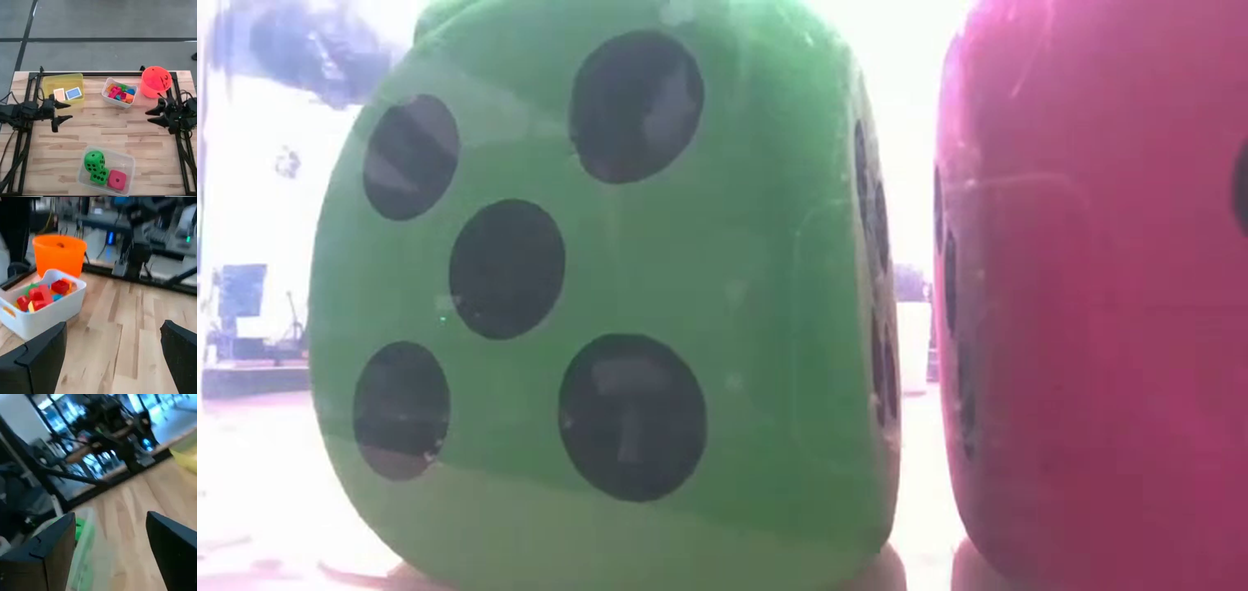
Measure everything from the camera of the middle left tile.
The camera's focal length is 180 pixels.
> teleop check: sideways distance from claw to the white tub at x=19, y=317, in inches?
The arm's lateral step to align the jaws with the white tub at x=19, y=317 is 6.3 in left.
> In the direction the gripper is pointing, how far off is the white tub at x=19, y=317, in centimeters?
Along the tool axis, the white tub at x=19, y=317 sits beyond the tool tip by 20.9 cm.
